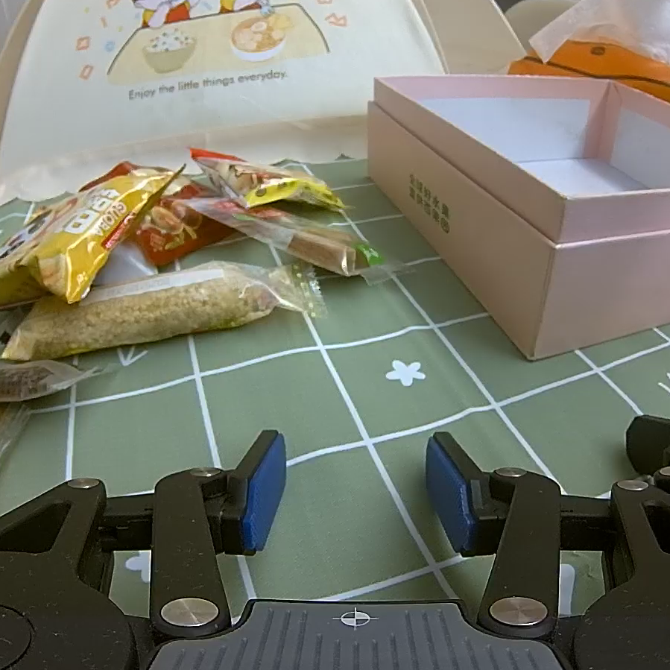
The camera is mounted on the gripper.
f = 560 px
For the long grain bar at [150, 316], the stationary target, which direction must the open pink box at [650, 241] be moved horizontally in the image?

left

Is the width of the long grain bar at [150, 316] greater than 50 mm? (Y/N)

N

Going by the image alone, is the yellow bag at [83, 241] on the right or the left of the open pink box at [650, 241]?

left

